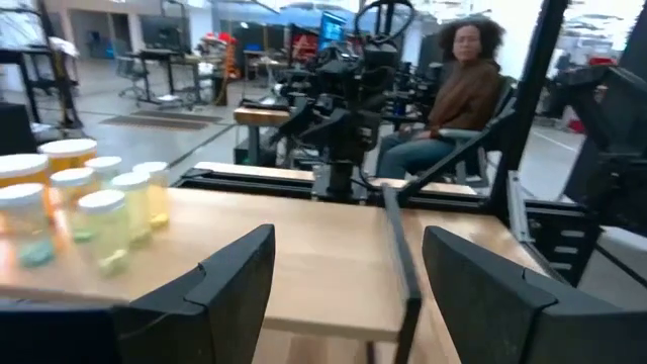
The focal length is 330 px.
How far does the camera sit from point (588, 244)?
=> 74.4 centimetres
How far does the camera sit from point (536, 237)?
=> 74.5 centimetres
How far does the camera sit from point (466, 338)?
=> 8.1 centimetres
